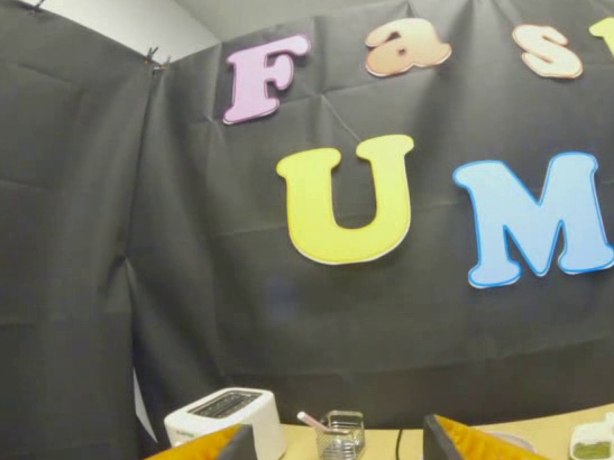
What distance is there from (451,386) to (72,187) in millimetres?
1230

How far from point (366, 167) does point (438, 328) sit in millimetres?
480

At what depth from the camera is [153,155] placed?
112.8 centimetres

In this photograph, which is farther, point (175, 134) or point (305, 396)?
point (175, 134)

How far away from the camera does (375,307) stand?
2.684ft

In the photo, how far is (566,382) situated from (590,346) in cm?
11.7

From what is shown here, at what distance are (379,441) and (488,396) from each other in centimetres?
28.9

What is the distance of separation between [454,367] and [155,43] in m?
2.322

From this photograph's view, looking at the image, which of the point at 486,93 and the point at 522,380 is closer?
the point at 522,380

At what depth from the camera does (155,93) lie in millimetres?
1239

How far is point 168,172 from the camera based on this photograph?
108.5 cm

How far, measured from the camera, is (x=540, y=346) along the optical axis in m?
0.669

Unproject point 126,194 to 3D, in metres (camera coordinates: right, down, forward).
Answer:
(-0.609, -0.140, 1.095)

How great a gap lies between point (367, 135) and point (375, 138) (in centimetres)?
2.6

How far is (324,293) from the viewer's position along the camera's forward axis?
86.1 centimetres

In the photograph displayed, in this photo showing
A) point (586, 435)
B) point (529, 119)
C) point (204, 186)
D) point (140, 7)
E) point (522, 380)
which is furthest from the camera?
point (140, 7)

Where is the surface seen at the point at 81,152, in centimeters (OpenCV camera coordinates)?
(-73.6, -29.4, 97.5)

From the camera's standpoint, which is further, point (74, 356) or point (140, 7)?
point (140, 7)

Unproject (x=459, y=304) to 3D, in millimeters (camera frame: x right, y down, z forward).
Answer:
(350, 194, 755)

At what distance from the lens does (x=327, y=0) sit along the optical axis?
2055 mm

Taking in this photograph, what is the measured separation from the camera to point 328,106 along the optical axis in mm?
962

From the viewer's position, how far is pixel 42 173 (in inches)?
33.12

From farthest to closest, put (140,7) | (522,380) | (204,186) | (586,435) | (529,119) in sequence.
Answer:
(140,7) → (204,186) → (529,119) → (522,380) → (586,435)
